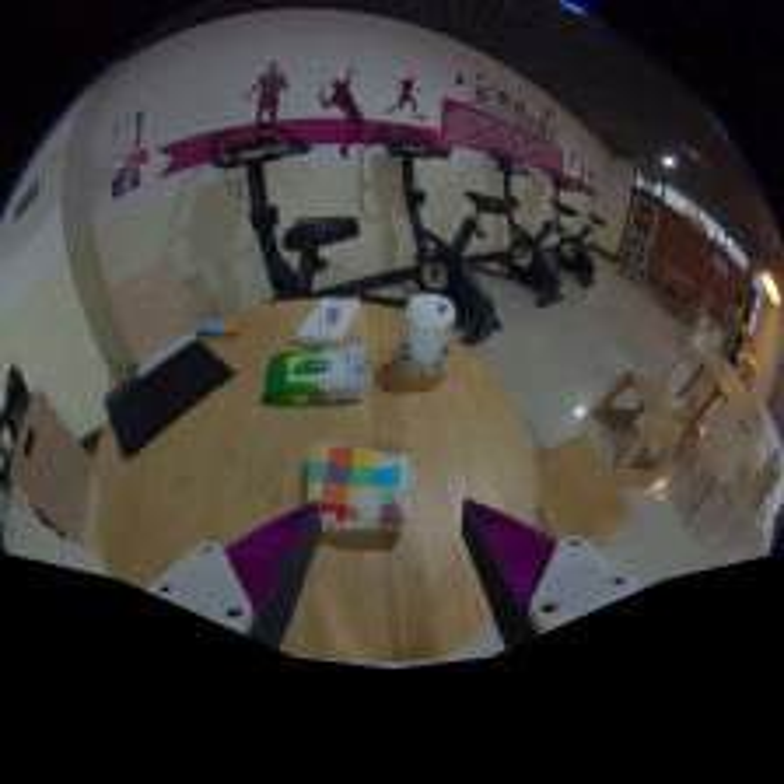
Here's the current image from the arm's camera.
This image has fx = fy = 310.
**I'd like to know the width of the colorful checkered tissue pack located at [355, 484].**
13.5 centimeters.

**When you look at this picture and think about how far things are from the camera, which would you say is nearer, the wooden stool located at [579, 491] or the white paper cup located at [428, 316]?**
The white paper cup.

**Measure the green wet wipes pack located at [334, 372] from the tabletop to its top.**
4.9 centimeters.

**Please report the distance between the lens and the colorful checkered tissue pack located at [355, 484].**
38.7 centimeters.

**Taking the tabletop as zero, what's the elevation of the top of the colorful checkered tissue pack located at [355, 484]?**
5.9 centimeters.

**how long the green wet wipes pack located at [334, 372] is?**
19.5 centimeters.

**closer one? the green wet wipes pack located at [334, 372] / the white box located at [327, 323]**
The green wet wipes pack.

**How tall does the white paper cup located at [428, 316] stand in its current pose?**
15.9 centimeters.

